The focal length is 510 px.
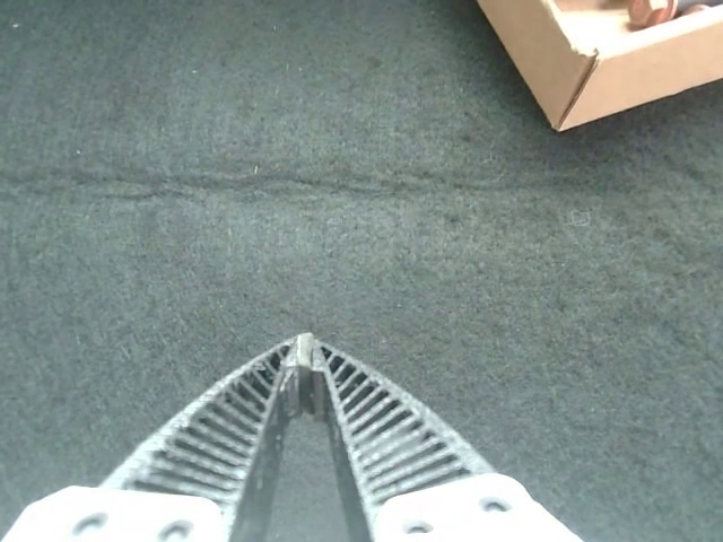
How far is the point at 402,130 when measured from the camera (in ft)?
0.728

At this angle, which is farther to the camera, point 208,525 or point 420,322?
point 420,322

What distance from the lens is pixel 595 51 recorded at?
0.184 m

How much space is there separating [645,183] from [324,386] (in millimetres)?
159

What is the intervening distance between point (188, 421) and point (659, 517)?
5.63 inches

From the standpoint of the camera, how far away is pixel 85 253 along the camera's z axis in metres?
0.214

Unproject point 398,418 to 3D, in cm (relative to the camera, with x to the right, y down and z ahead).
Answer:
(0.7, 2.9, 10.0)

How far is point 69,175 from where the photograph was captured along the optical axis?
0.232 meters

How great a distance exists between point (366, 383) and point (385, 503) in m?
0.031

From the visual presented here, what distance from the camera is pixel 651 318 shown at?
17.9cm

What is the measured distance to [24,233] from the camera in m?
0.223

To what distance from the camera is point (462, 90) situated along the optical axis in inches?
8.97

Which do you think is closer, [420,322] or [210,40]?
[420,322]

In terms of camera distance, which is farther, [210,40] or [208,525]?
[210,40]

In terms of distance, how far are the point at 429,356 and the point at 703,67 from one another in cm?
16.2

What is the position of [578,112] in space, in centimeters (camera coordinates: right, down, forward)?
(8.7, -6.4, 20.7)

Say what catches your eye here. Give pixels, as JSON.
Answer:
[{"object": "box", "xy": [565, 78]}]

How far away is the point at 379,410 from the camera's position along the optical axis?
3.98 inches
